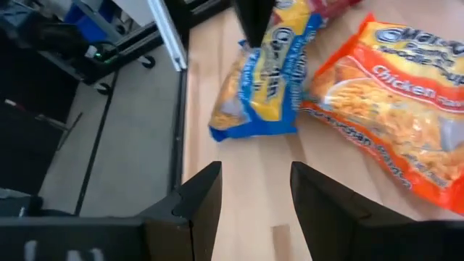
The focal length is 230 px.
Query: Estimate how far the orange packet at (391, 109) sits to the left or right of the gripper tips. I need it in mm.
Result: 104 mm to the right
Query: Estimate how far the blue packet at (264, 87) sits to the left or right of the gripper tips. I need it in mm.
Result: 17 mm to the right
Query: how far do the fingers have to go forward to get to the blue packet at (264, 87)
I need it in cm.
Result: ~12.0 cm
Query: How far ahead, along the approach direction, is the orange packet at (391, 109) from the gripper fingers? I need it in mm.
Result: ~67 mm
